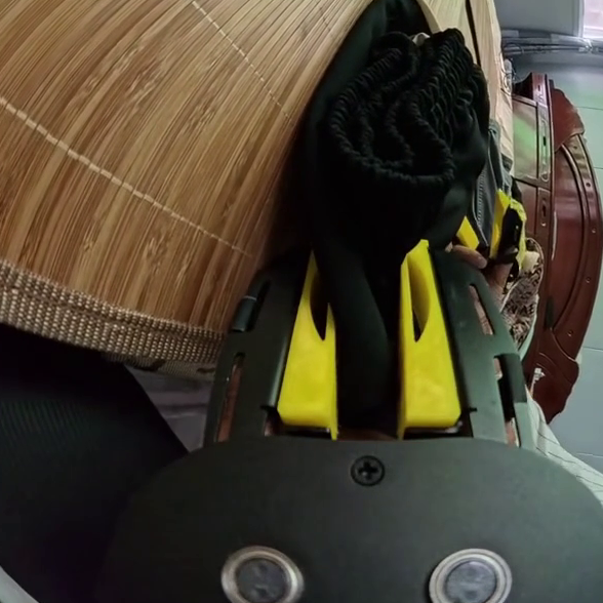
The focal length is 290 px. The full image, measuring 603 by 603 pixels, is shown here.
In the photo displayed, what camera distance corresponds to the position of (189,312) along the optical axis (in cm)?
13.2

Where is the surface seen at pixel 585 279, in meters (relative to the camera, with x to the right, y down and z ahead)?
(1.742, -0.050, 1.230)

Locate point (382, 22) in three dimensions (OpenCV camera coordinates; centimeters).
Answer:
(5.5, -23.0, 16.0)

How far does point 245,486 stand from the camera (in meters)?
0.053

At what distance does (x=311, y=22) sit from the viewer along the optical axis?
0.420 feet

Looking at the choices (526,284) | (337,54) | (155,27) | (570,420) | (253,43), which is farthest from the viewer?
(570,420)

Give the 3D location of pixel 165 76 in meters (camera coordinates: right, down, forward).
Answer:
(-0.060, -0.083, 0.087)

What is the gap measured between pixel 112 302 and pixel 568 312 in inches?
80.46

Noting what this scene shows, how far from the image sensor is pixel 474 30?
47.0cm

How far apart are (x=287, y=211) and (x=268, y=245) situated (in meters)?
0.025

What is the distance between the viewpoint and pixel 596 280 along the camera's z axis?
1187 mm

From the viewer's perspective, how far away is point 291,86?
139 millimetres

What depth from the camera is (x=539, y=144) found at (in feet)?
4.352

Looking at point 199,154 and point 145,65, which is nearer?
point 145,65

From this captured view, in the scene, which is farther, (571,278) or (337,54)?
(571,278)

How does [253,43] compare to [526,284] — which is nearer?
[253,43]

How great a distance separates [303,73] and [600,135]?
2739 millimetres

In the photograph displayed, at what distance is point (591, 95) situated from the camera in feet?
3.867

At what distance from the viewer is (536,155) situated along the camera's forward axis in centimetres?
133.2

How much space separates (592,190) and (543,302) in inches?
37.67

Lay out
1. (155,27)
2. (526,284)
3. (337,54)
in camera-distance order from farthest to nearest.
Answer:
(526,284) > (337,54) > (155,27)

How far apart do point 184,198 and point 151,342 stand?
0.061 m

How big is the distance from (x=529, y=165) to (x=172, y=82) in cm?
212.9
